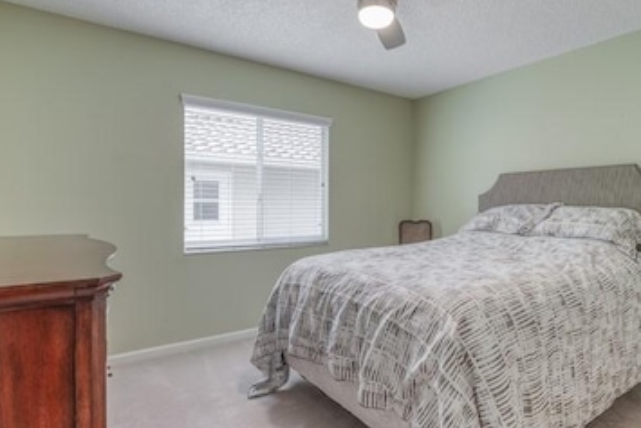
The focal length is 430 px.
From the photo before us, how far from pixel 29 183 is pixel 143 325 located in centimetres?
121

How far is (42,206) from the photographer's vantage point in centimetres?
311

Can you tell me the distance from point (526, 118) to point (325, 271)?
2.40m

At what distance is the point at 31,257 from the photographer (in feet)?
4.56

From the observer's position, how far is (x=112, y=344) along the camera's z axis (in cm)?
327

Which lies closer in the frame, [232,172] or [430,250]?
[430,250]

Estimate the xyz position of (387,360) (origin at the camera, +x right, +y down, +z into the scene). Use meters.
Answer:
(0.29, 0.59, 1.69)

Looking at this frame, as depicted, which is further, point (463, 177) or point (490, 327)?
point (463, 177)

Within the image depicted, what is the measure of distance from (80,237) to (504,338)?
199cm

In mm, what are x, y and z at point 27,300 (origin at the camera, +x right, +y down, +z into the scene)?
(-522, 160, 895)

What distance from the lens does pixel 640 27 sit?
2.62m

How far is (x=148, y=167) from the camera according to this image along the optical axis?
3421 mm

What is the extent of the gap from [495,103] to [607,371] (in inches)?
103

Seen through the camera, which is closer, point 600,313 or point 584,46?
point 600,313

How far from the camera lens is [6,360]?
89 centimetres

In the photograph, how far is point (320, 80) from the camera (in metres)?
4.08

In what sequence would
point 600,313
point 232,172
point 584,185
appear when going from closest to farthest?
point 600,313, point 584,185, point 232,172

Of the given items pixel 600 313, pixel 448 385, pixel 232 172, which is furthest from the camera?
pixel 232 172

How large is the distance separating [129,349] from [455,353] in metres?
2.66

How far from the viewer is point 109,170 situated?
10.8ft

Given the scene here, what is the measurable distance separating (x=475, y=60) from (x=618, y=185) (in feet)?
5.03

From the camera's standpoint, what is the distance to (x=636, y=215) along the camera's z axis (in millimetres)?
2526

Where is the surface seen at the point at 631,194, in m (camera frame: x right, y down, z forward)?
(2.18, -0.14, 2.64)
